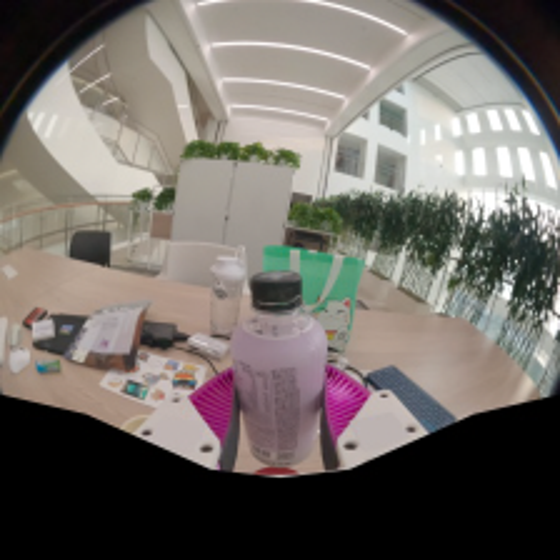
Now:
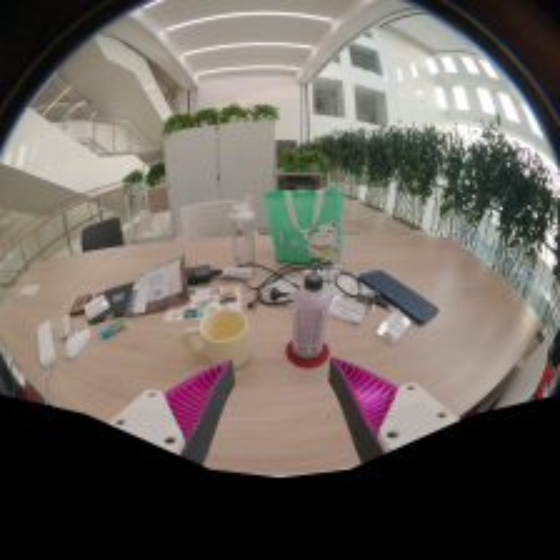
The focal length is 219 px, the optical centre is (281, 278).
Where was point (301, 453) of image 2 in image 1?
out of view
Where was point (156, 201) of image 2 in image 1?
[159, 226]
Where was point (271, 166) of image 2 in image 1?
[282, 217]
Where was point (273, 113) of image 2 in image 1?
[295, 161]
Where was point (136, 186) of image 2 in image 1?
[143, 205]
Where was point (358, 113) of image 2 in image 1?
[377, 175]
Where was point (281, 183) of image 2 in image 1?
[288, 238]
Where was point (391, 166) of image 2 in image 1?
[404, 233]
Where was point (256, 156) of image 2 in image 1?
[269, 203]
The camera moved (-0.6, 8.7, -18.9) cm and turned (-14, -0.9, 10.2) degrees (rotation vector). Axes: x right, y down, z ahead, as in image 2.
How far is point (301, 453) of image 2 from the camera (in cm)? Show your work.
Same point in image 1: out of view, so can't triangulate
Depth ~ 24.7 cm
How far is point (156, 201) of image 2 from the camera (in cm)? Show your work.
Same point in image 1: (159, 226)
Lens distortion: too large to triangulate
Depth ~ 271.5 cm
